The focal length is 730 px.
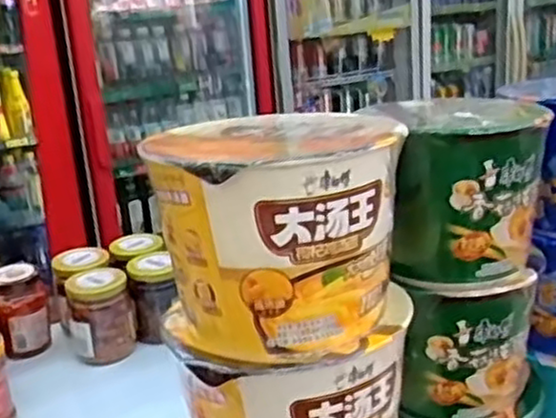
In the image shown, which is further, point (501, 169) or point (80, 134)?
point (80, 134)

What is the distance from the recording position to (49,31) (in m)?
2.203

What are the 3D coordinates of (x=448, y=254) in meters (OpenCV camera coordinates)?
(0.110, 0.029, 0.468)

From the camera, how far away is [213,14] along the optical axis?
2.620 meters

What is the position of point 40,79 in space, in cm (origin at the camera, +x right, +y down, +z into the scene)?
(-71.8, -39.3, 228.7)

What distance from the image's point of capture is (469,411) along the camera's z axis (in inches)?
19.81

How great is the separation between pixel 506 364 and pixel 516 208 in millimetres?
113

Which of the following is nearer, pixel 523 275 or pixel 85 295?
pixel 523 275

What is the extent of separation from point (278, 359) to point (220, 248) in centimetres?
6.6

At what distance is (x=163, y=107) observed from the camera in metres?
2.598

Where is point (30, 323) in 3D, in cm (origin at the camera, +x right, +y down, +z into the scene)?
(-27.7, 12.8, 85.6)

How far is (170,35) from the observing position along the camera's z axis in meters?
2.563

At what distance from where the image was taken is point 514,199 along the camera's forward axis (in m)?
0.452

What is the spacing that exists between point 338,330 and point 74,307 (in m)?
0.512

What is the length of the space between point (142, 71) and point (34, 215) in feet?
1.940

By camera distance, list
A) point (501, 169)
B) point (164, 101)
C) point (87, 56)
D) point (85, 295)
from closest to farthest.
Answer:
point (501, 169) → point (85, 295) → point (87, 56) → point (164, 101)

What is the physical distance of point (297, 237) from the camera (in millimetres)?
360

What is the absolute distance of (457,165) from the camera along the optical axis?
45.6 cm

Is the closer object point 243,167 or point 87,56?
point 243,167

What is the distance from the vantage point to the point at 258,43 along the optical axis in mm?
2625

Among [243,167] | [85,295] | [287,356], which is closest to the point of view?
[243,167]

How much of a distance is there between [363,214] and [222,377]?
0.361 feet

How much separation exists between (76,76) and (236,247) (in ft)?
6.821
